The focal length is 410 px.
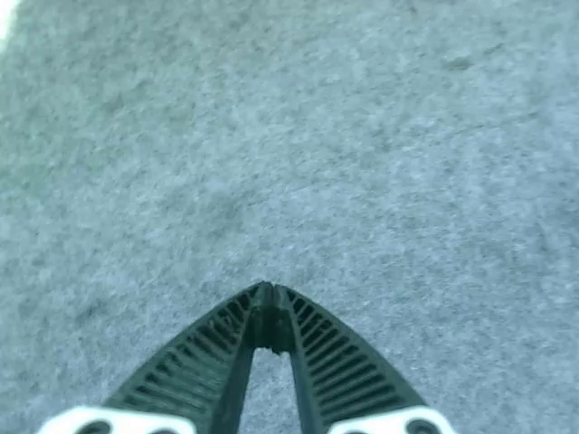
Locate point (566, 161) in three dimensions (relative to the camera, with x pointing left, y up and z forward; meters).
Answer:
(-0.126, 0.027, 0.194)

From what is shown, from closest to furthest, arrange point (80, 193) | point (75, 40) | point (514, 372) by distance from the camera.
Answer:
point (514, 372) < point (80, 193) < point (75, 40)

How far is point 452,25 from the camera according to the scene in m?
0.215

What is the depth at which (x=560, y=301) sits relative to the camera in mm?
178

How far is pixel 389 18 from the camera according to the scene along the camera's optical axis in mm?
218

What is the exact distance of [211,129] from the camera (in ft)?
0.678

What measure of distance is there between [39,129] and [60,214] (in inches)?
1.93

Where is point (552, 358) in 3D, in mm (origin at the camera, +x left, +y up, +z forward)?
(-107, -60, 173)

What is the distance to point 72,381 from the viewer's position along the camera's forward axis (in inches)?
7.10

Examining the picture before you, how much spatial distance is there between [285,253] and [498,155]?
0.112 m

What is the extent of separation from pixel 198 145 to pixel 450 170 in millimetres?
124

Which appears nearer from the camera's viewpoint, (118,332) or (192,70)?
(118,332)

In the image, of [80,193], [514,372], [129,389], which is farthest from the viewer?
[80,193]

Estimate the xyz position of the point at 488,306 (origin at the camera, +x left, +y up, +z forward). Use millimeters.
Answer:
(-82, -39, 179)

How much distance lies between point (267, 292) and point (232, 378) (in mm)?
34

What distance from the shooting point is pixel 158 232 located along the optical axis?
19.5 cm

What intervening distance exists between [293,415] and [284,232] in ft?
0.259

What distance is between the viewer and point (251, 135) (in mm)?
205

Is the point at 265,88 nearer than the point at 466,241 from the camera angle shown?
No

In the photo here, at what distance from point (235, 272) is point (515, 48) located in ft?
0.594

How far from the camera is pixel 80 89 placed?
21.6 centimetres

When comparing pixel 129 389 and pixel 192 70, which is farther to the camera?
pixel 192 70

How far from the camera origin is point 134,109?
0.694 feet
